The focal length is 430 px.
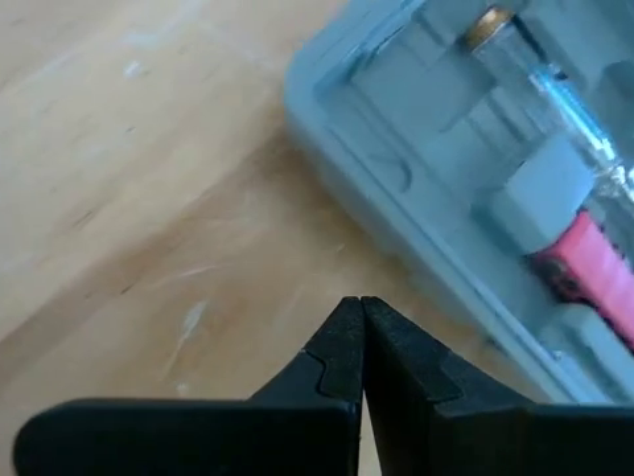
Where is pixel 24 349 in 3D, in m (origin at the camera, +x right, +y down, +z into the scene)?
(-0.067, 0.026, 0.096)

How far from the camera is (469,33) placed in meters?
0.122

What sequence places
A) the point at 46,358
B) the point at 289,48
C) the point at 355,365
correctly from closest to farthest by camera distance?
1. the point at 355,365
2. the point at 46,358
3. the point at 289,48

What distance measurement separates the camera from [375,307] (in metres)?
0.095

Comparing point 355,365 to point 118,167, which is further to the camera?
point 118,167

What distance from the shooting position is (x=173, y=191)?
109mm

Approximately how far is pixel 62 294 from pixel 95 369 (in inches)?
0.77

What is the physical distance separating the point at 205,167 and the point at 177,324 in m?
0.041

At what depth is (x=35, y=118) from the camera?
100 mm

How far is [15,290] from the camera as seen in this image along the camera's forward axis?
9.6 cm

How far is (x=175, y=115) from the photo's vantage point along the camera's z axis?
0.110m

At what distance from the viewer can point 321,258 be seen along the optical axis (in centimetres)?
11.9

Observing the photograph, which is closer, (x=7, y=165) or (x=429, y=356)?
(x=429, y=356)

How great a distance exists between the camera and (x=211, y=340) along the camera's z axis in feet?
0.357

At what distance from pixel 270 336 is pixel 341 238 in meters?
0.033

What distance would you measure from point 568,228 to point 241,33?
103 mm

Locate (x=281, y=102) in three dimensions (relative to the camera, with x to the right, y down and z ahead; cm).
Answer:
(-1.0, -3.8, 11.9)
